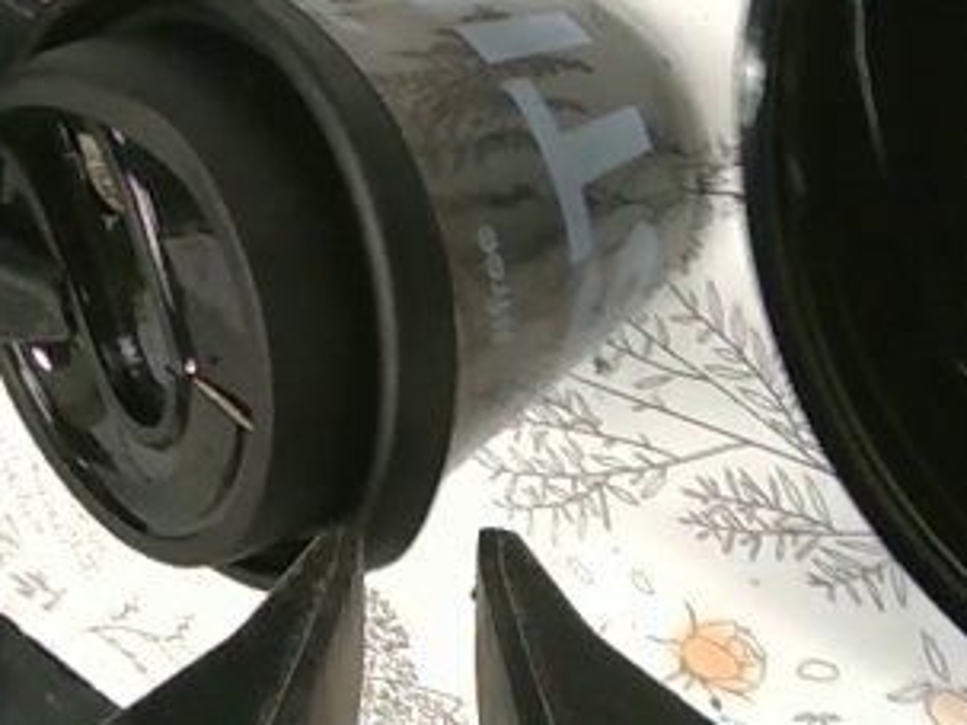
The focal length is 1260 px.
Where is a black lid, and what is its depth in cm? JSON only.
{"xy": [205, 407], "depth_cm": 15.6}
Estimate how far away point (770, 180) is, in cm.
8.9
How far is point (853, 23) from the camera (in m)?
0.089
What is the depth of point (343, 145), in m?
0.143
